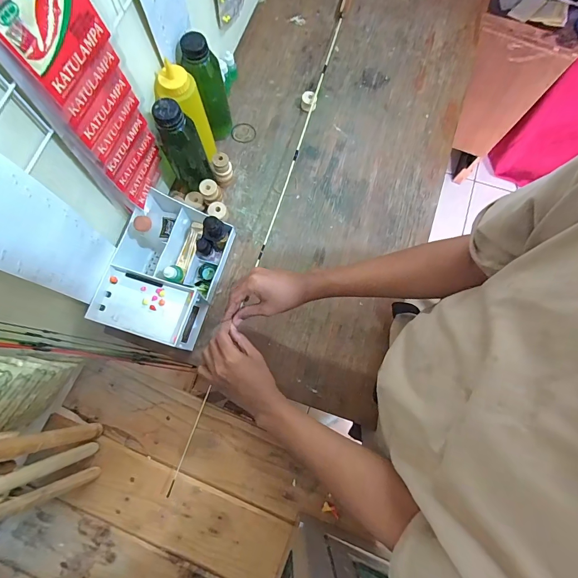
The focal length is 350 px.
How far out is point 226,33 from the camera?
672 mm

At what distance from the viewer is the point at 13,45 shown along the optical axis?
0.965 ft

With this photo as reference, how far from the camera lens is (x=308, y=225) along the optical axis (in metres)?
0.662

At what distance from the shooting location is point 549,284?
0.243 meters

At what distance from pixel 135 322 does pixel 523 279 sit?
48.9cm

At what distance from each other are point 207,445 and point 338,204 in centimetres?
47.0

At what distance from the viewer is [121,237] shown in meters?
0.554

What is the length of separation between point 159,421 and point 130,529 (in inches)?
5.36

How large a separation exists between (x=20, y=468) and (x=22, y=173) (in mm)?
301

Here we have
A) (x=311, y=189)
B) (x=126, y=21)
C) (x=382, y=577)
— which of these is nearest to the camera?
(x=382, y=577)

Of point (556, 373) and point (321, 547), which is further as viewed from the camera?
point (321, 547)

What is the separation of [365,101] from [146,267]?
0.556 m

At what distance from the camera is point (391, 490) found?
1.197ft

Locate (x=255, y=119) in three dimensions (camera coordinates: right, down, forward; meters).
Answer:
(-0.069, -0.345, 0.715)

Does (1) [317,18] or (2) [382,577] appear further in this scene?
(1) [317,18]

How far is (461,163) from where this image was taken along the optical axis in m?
1.427

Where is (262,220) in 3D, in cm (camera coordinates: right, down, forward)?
(-5.0, -13.0, 66.6)

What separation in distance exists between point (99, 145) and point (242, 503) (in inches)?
19.39

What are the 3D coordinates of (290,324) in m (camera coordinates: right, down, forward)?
(0.003, 0.063, 0.611)

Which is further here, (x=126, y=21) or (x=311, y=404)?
(x=311, y=404)

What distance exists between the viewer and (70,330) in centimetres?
51.7

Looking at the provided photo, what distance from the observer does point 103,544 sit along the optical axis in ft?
1.496

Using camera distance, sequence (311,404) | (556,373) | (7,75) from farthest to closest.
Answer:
(311,404) → (7,75) → (556,373)
